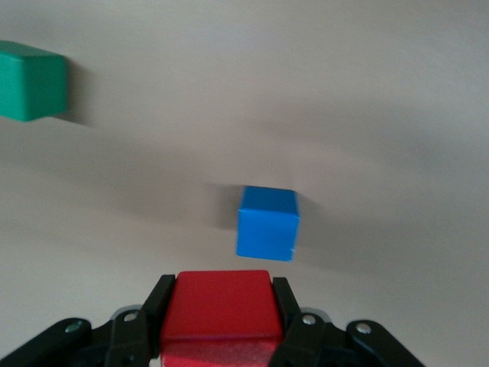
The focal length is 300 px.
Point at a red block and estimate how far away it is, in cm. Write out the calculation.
Position in the image: (223, 320)
Edges: (166, 318), (279, 318)
Size in the image = 279 - 166 = 113 px
Actual size: about 4.8 cm
Depth = focal length * actual size / size in the image = 300 * 4.8 / 113 = 12.7 cm
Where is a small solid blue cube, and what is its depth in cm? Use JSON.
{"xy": [269, 217], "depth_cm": 24.2}
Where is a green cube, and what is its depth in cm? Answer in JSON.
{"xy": [33, 73], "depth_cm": 22.5}
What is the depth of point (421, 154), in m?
0.257
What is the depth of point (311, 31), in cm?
22.7
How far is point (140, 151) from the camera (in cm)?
27.9
